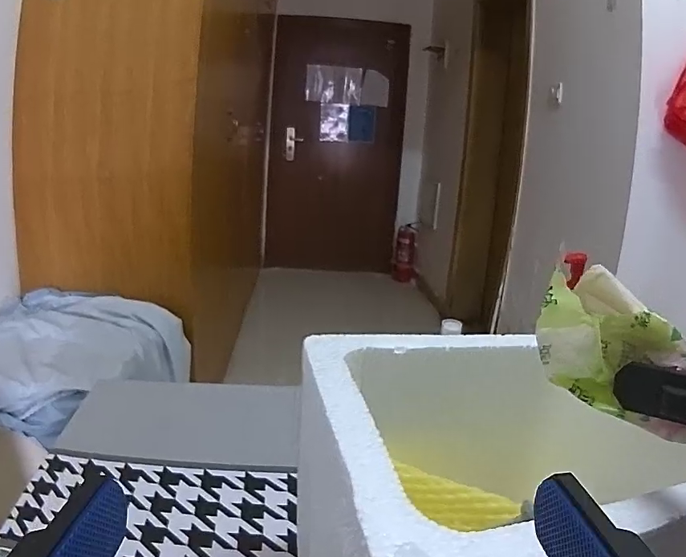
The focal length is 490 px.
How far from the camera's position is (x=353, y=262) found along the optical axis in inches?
158.32

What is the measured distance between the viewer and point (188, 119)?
1.264 meters

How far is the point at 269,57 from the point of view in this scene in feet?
10.841

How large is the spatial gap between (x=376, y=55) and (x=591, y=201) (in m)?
2.623

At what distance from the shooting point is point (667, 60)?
1185 millimetres

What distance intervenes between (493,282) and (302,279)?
1621 mm

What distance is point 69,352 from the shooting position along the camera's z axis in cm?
106.7

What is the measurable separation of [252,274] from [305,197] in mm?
940

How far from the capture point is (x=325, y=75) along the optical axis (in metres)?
3.622

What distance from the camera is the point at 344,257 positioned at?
13.128 ft

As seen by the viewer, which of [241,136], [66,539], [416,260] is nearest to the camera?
[66,539]

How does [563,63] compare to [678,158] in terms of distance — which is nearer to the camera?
[678,158]

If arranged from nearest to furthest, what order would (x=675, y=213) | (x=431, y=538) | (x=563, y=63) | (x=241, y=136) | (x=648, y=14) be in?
1. (x=431, y=538)
2. (x=648, y=14)
3. (x=675, y=213)
4. (x=563, y=63)
5. (x=241, y=136)

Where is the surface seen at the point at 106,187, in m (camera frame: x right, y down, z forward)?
(-0.673, -0.275, 1.291)

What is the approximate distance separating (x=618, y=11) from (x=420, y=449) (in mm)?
1640

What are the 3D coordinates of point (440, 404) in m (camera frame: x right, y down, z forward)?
(0.057, 0.072, 0.278)

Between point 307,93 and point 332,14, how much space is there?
2.254 feet

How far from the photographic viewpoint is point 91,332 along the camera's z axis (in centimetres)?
116.4

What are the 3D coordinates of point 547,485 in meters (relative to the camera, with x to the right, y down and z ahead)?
(0.048, 0.047, 0.100)

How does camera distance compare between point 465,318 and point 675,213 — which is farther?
point 465,318

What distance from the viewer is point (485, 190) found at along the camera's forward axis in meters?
2.779

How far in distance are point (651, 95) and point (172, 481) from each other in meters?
1.552

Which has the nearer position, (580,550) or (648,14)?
(580,550)
